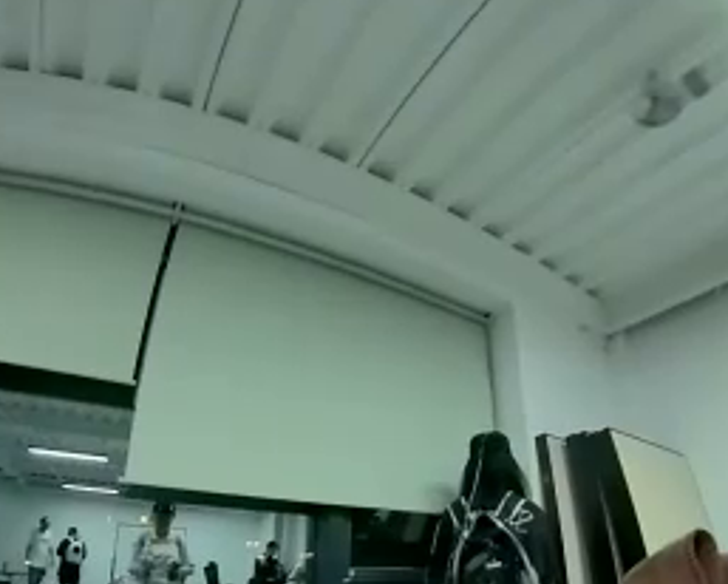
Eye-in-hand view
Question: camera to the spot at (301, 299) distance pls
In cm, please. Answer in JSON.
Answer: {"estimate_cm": 200.7}

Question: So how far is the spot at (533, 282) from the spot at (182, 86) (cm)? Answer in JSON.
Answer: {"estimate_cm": 207.1}

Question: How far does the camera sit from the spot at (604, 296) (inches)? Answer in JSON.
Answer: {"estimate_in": 113.4}

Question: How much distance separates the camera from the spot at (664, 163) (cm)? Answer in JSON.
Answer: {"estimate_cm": 197.5}

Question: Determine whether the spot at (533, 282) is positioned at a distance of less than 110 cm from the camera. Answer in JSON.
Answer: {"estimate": false}

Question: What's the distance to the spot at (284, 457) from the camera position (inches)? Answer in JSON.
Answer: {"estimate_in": 61.9}

